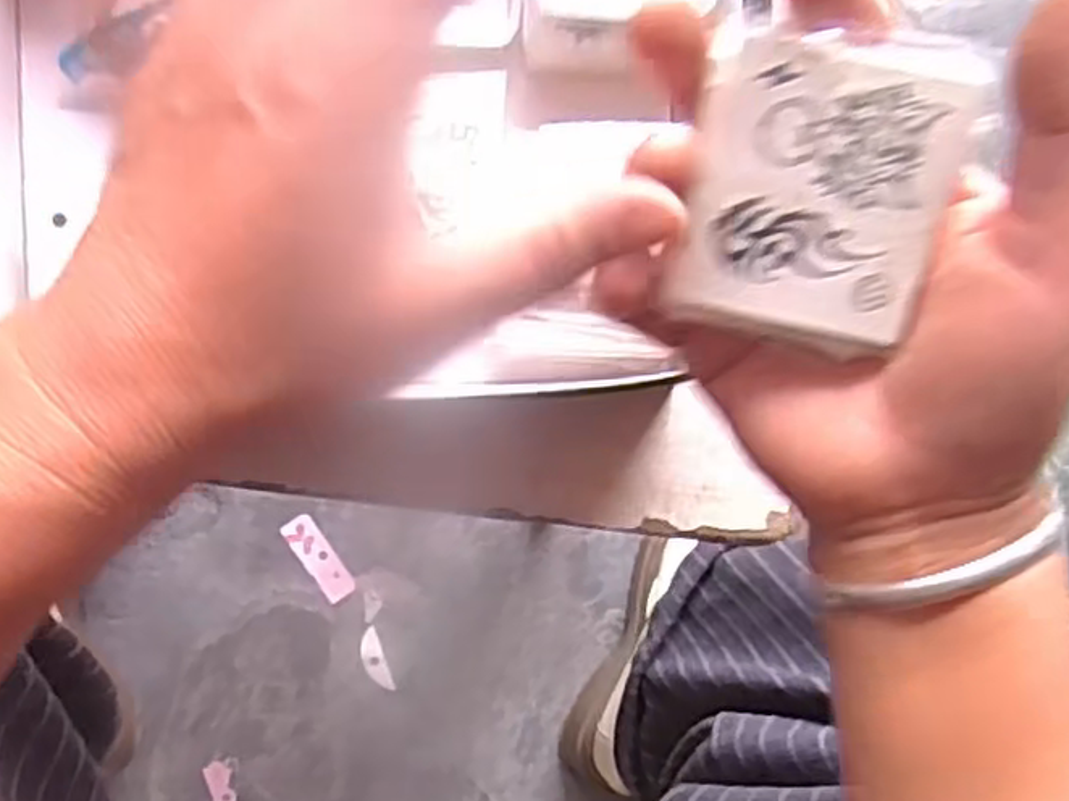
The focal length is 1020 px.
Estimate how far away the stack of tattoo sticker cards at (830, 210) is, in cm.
23.2
